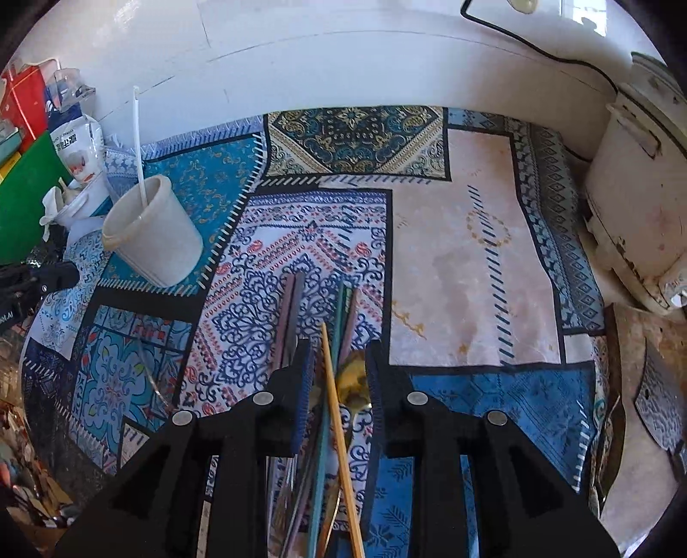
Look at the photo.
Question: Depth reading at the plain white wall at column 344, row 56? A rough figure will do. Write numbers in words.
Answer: twenty-three centimetres

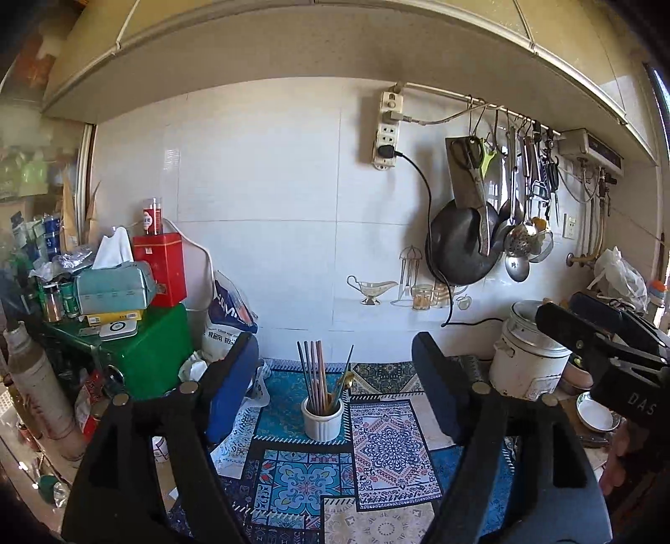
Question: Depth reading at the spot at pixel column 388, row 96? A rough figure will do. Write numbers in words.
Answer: fifty-one centimetres

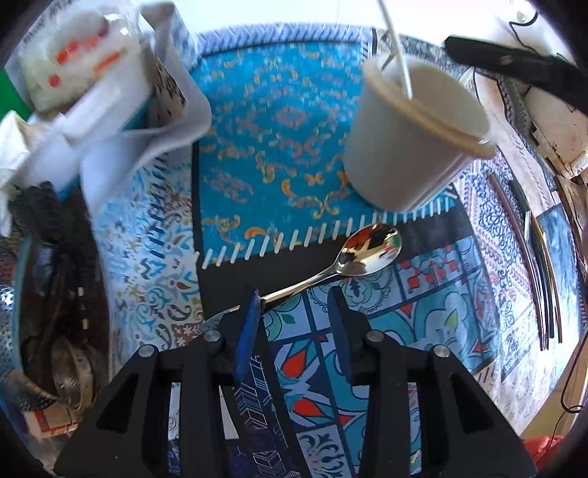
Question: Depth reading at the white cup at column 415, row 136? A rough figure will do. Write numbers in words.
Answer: nine centimetres

